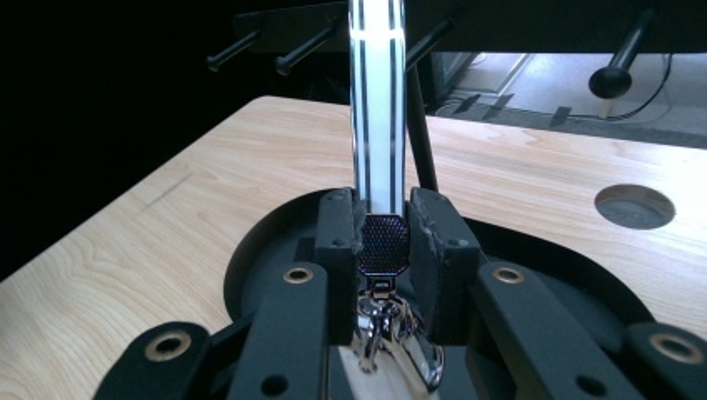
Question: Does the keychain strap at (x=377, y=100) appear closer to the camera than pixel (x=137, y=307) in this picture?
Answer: yes

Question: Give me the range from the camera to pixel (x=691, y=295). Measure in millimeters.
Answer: about 223 millimeters

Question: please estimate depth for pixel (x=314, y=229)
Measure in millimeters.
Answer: about 348 millimeters

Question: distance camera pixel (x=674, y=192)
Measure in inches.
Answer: about 11 inches

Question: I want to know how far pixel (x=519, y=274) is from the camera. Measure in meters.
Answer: about 0.07 meters

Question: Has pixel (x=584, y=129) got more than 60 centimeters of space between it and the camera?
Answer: yes

